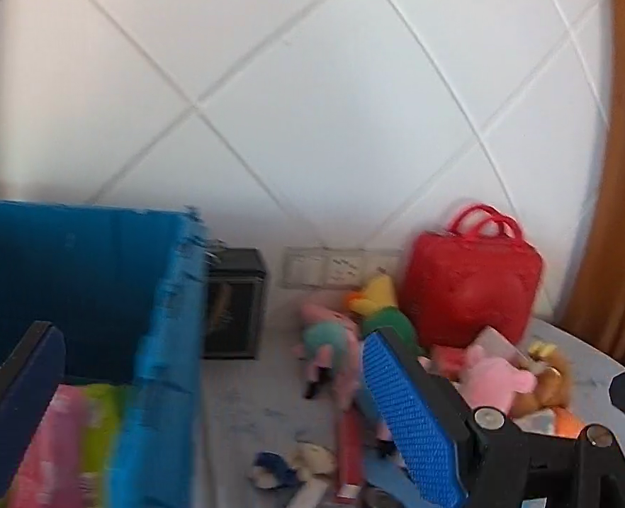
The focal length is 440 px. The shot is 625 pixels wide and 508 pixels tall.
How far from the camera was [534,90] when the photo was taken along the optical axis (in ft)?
2.917

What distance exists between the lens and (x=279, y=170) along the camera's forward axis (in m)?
0.787

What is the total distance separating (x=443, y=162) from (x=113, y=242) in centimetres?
66.7

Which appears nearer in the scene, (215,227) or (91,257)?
(91,257)

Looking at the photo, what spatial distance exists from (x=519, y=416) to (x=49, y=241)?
2.443 feet

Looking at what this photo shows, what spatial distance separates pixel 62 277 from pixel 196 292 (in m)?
0.310

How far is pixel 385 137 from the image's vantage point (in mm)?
824

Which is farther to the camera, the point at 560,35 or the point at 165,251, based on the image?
the point at 560,35

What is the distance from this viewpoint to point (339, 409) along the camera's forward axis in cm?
68.5

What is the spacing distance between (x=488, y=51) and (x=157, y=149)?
72.2 centimetres

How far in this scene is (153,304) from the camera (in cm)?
61.2

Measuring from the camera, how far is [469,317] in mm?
813

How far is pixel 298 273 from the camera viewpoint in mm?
864

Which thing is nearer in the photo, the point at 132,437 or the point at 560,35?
the point at 132,437

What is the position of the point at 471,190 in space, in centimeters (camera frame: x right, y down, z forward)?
(36.3, -13.2, 92.8)

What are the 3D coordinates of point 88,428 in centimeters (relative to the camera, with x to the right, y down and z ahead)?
(-19.3, 16.6, 33.7)

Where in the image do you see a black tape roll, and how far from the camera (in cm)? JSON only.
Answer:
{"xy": [382, 502], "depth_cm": 49.3}

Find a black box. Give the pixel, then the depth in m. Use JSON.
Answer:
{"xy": [237, 313], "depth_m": 0.732}

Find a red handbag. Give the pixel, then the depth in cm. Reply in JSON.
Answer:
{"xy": [470, 292], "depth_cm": 80.1}

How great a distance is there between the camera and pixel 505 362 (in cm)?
54.3
